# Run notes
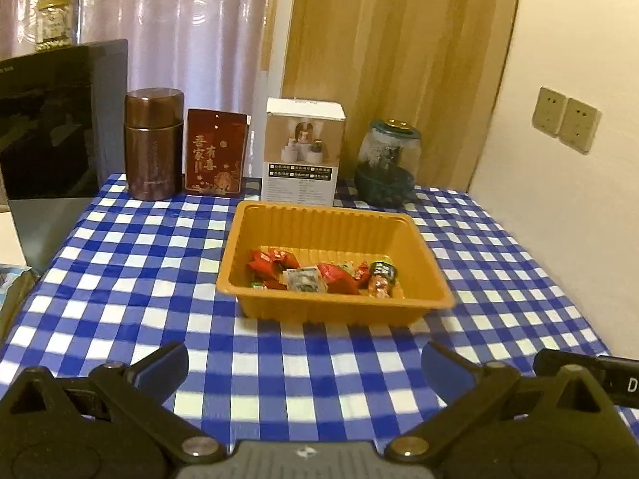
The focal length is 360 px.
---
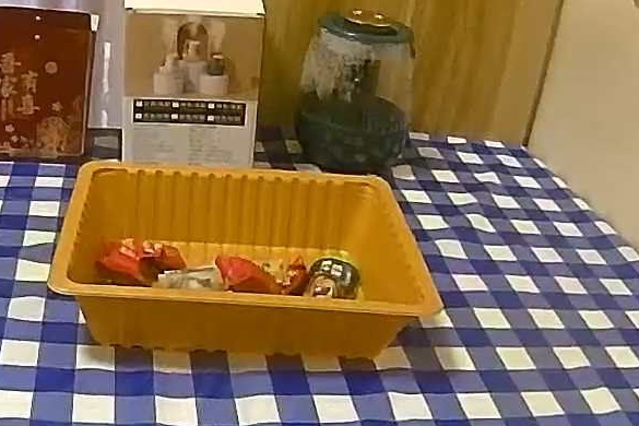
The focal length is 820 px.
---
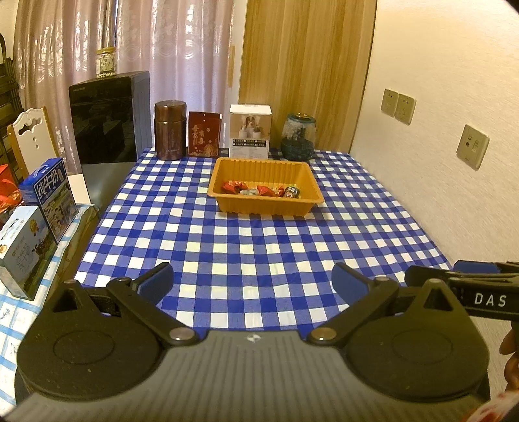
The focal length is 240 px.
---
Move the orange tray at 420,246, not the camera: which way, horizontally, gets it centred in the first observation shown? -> Left
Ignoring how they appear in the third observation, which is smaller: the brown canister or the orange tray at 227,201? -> The brown canister
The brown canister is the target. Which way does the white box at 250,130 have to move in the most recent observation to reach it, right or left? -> Left
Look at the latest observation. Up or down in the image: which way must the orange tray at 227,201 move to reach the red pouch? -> Up
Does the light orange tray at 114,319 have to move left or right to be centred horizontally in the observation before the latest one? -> Right
